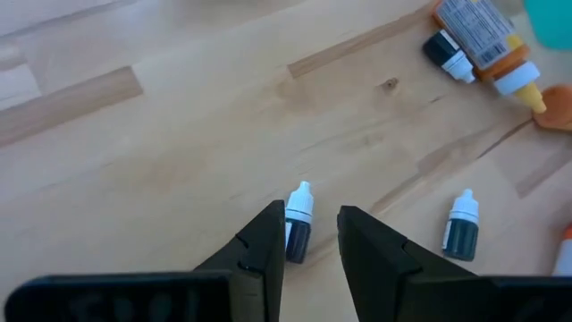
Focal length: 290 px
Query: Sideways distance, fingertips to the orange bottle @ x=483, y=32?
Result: 0.139 metres to the right
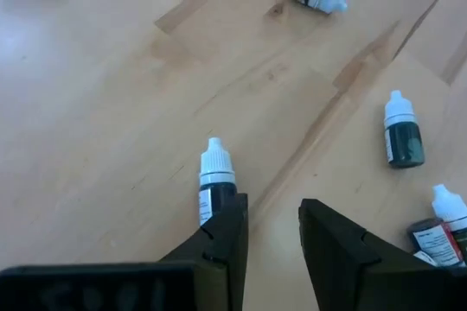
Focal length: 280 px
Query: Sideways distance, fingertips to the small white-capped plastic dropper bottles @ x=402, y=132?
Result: 0.077 metres to the right
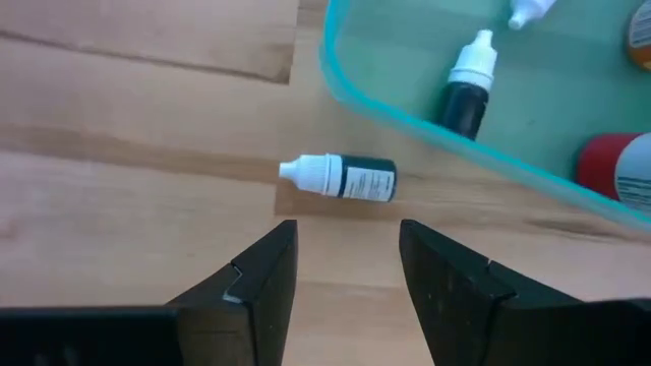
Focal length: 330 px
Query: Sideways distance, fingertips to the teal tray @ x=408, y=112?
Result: 0.028 metres to the right
